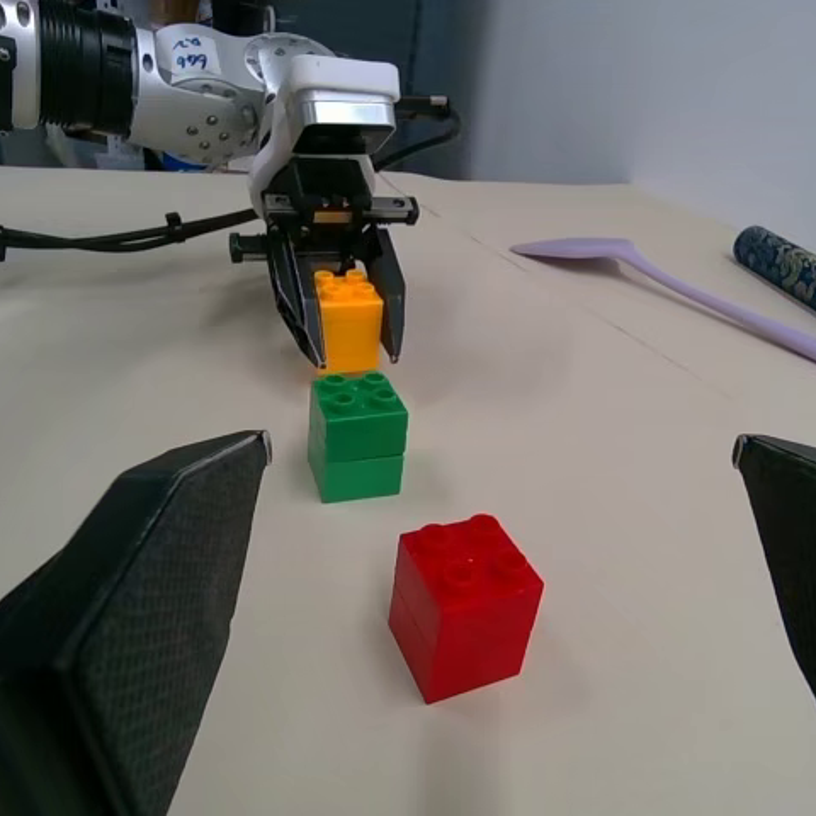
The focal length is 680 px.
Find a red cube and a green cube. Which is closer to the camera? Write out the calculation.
Red cube: pixel (468, 590), depth ≈ 17.6 cm
Green cube: pixel (356, 412), depth ≈ 24.3 cm
Comparison: 17.6 < 24.3
Answer: red cube
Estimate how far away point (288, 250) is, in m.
0.32
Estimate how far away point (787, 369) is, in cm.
44.1
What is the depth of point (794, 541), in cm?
8.5
